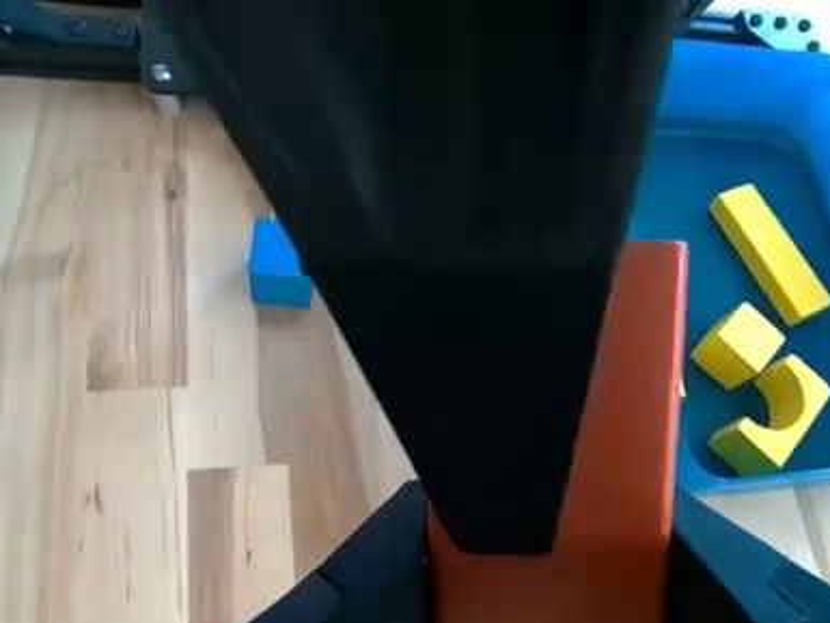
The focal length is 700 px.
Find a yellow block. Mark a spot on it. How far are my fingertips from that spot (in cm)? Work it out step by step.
Where the fingertips would meet: pixel (529, 508), depth ≈ 10.9 cm
Yellow block: pixel (766, 248), depth ≈ 41.6 cm
Ahead = object depth - fingertip depth = 41.6 - 10.9 = 30.7 cm
Right of the fingertips ≈ 17.1 cm
Down from the fingertips ≈ -10.2 cm
Total distance = √(ahead² + right² + down²) = √(30.7² + 17.1² + (-10.2)²) = 36.6 cm
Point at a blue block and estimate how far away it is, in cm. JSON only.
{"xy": [283, 289], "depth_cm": 33.8}
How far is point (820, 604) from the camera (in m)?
0.07
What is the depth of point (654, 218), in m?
0.43
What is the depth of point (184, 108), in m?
0.38
